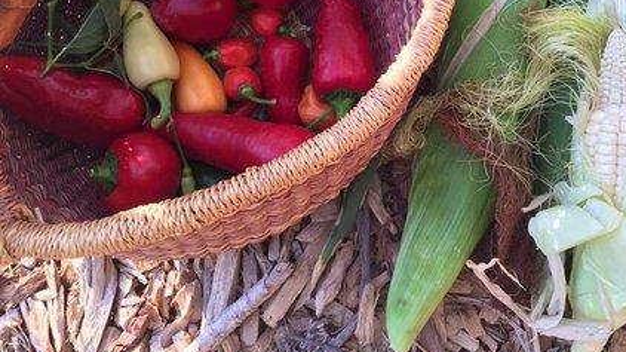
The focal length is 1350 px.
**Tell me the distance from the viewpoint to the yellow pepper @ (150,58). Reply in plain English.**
Looking through the camera, the yellow pepper @ (150,58) is about 31 inches away.

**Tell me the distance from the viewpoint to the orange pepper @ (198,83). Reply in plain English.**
Looking through the camera, the orange pepper @ (198,83) is about 32 inches away.

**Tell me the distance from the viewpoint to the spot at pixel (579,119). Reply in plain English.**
Looking through the camera, the spot at pixel (579,119) is about 31 inches away.

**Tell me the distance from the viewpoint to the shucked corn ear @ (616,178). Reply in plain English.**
Looking through the camera, the shucked corn ear @ (616,178) is about 30 inches away.

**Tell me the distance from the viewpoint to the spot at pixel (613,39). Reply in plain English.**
Looking through the camera, the spot at pixel (613,39) is about 31 inches away.

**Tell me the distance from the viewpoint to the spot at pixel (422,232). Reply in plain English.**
Looking through the camera, the spot at pixel (422,232) is about 31 inches away.

